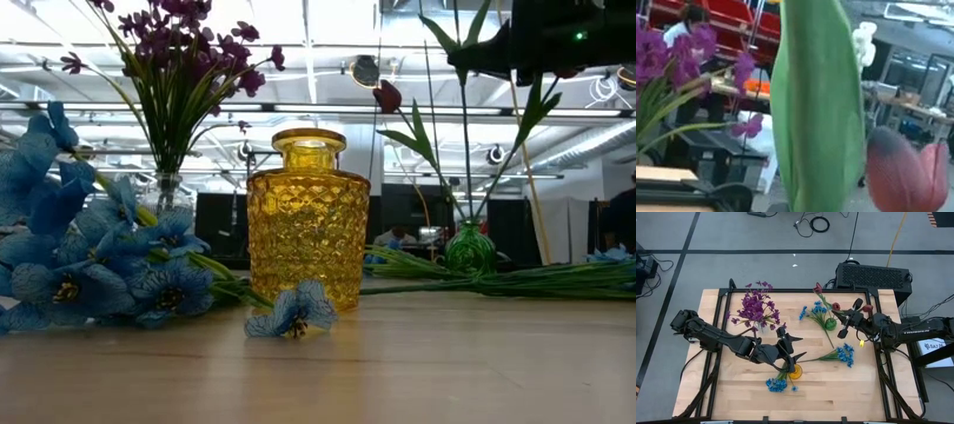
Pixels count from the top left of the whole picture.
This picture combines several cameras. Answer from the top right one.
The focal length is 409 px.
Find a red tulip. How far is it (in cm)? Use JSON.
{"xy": [909, 174], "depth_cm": 20.3}
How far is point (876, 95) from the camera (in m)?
4.108
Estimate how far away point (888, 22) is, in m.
5.155
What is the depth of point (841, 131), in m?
0.078
